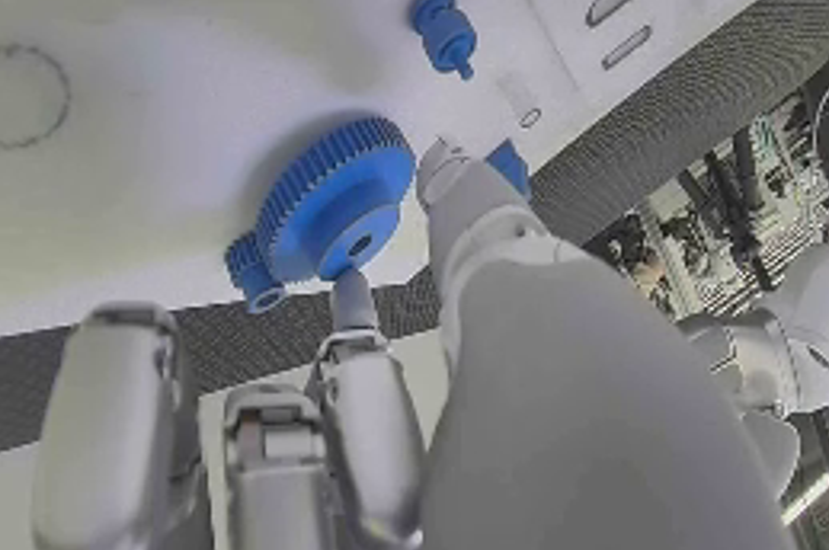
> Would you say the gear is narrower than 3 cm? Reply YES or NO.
NO
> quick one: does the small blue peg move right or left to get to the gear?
left
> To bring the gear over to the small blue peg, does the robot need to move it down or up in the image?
up
